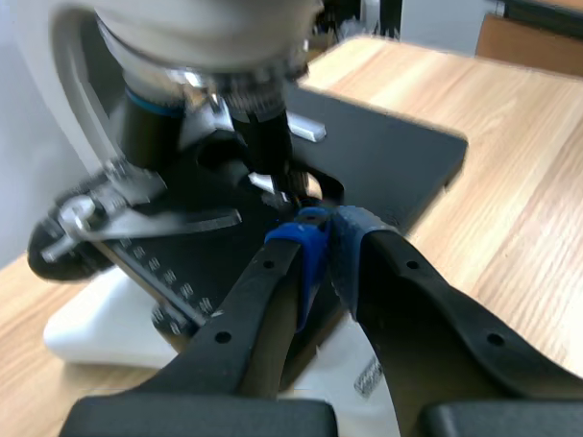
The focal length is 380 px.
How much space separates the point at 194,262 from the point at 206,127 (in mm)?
88

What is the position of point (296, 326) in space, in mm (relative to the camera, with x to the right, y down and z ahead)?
(1, 32, 111)

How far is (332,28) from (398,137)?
8.201ft

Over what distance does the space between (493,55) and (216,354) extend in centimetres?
107.2

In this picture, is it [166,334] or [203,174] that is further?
[203,174]

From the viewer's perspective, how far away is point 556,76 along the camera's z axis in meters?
0.536

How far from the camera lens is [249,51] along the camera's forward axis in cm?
10.0

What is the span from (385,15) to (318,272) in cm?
225.0

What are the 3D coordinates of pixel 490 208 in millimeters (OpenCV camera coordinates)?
(204, -10, 382)

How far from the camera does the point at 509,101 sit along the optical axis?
1.673 feet

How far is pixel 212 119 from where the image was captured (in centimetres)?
20.5

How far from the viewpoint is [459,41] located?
5.151 feet

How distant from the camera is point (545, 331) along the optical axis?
0.949ft

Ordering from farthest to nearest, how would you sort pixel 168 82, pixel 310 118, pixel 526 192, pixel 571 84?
1. pixel 571 84
2. pixel 526 192
3. pixel 310 118
4. pixel 168 82

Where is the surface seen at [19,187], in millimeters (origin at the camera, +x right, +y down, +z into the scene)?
(-832, -94, 1160)

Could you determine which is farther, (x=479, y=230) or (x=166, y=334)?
(x=479, y=230)

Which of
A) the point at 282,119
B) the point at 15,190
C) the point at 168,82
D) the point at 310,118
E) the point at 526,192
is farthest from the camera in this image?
the point at 15,190

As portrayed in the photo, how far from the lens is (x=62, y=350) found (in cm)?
28.6

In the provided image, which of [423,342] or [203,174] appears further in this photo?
[203,174]

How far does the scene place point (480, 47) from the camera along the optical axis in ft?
3.055

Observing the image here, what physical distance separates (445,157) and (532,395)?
12.4cm

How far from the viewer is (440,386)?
7.5 centimetres

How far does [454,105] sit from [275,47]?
48.8 cm
